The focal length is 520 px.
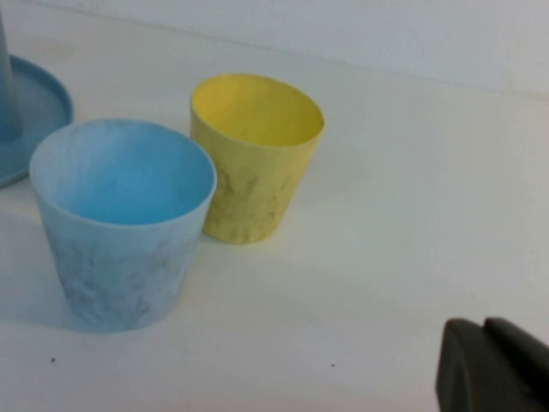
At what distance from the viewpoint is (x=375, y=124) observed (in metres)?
0.491

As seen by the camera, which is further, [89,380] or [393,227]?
[393,227]

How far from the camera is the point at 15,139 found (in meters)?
0.355

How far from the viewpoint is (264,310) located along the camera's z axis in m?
0.302

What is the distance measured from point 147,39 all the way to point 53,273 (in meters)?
0.296

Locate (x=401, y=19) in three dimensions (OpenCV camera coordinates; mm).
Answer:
(134, -205, 544)

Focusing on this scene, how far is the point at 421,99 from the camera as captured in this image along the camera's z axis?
55.1 centimetres

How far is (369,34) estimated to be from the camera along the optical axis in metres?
0.554

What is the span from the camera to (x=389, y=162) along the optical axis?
45.0 centimetres

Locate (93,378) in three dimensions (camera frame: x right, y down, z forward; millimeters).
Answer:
(-84, 76, 248)

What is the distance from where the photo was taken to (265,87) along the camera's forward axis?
323 millimetres

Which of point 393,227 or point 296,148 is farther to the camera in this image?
point 393,227

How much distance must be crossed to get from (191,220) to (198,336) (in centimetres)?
8.2

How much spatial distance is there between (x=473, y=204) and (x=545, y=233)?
0.197 feet

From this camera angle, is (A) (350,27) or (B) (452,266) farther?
(A) (350,27)

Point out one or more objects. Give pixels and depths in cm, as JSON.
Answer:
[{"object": "yellow cup", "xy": [256, 154], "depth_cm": 26.7}]

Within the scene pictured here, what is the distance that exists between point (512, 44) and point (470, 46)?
0.152 feet

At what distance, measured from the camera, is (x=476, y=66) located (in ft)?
1.926
